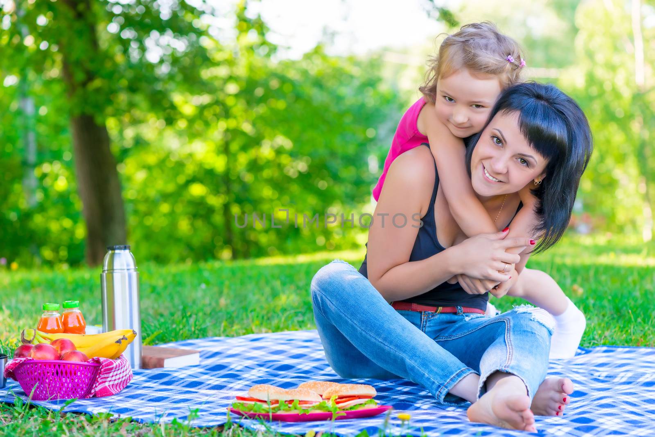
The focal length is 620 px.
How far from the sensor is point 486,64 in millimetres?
2254

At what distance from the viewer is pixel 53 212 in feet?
43.6

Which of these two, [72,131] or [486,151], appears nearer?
[486,151]

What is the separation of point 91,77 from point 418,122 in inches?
281

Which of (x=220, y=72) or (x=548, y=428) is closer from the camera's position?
(x=548, y=428)

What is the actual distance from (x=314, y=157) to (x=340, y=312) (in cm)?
1095

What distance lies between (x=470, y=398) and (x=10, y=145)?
1444cm

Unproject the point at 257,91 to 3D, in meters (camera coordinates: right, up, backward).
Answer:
(-1.22, 2.21, -10.75)

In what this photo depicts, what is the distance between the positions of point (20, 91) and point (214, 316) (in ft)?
39.1

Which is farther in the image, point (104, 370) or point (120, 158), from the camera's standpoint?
point (120, 158)

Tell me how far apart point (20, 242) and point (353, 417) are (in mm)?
12004

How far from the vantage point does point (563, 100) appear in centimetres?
213

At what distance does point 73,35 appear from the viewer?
7.71 meters

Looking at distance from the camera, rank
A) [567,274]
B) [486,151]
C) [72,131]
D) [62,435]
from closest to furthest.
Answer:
[62,435]
[486,151]
[567,274]
[72,131]

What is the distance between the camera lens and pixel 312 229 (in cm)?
1353

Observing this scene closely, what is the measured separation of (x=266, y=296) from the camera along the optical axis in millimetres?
4340

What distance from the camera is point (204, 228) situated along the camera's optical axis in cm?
1280

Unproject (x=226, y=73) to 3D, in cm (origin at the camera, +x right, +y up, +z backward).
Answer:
(-185, 269, -1135)

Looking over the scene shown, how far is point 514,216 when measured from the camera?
2289 mm

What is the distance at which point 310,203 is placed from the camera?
13.2 meters

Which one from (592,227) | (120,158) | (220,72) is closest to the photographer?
(220,72)

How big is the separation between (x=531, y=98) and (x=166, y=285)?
3539 millimetres

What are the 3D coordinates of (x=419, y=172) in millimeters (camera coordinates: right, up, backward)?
(331, 165, -2207)
